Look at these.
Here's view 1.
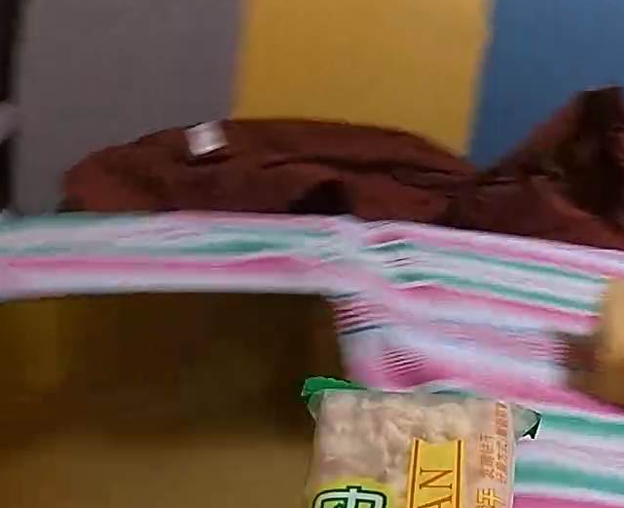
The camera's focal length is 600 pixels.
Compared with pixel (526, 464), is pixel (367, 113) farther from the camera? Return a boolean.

True

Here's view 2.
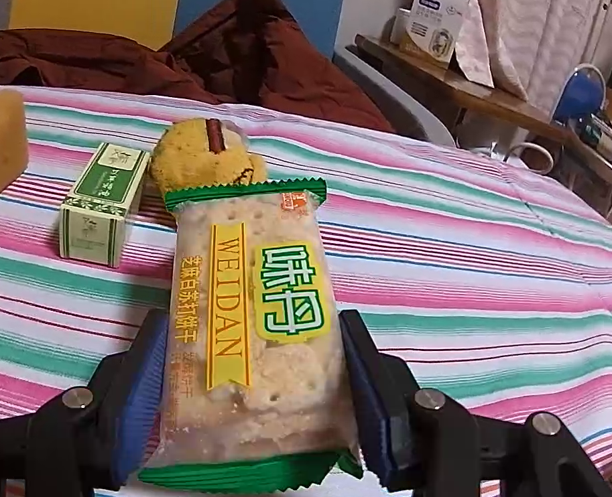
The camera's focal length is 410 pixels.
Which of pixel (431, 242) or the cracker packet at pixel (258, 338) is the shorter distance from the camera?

The cracker packet at pixel (258, 338)

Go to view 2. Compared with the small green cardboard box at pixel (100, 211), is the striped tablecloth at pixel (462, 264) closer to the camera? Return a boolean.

False

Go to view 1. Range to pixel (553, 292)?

0.406 m

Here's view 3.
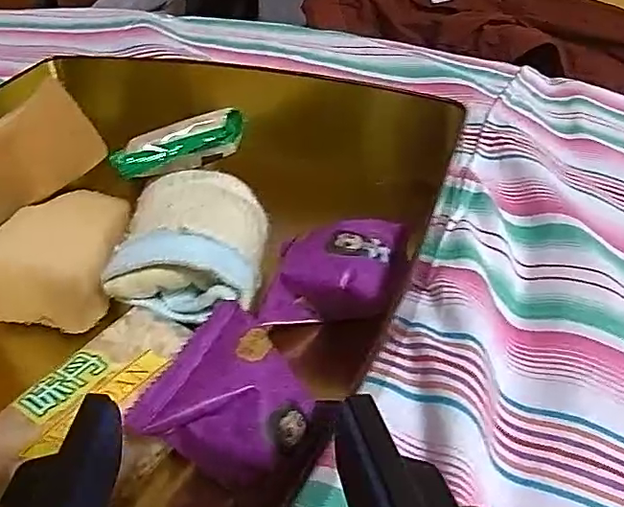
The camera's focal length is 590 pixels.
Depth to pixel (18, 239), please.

0.216 m

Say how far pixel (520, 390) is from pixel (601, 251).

0.091 m

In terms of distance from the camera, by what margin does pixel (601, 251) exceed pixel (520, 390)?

0.045 m

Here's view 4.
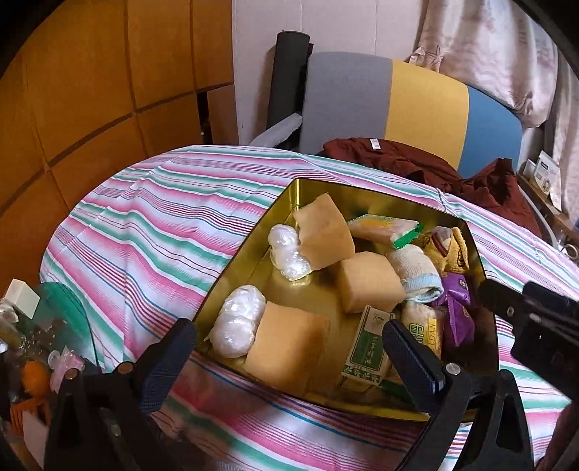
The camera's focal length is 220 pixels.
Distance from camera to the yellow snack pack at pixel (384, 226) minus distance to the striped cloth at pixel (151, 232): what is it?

-0.061 m

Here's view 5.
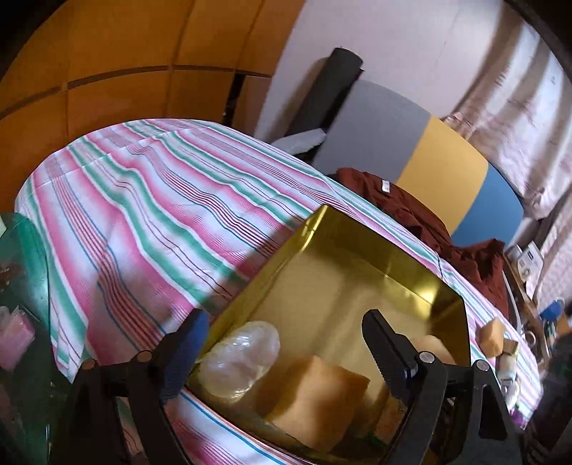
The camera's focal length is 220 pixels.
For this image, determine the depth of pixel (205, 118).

0.806 m

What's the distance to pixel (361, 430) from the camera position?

0.145 m

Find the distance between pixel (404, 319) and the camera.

0.258 m

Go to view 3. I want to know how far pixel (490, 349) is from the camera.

0.218 m

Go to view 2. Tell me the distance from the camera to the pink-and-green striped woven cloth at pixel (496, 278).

0.276 m

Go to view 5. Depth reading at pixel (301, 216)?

0.342 m

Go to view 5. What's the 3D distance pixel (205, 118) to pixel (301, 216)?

0.804 m

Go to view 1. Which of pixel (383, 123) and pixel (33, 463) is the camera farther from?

Pixel (383, 123)

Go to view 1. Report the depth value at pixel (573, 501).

0.229 m

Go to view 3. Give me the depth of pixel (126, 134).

0.356 m

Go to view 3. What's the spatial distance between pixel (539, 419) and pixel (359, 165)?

0.166 m

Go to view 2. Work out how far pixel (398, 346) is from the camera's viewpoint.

0.197 m

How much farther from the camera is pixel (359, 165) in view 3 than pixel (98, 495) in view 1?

0.091 m

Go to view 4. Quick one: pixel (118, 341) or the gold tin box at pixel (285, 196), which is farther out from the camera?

The gold tin box at pixel (285, 196)

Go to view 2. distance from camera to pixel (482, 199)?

0.384 m

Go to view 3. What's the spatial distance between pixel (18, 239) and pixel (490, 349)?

0.192 m

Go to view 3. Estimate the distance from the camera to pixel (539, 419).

0.201 m

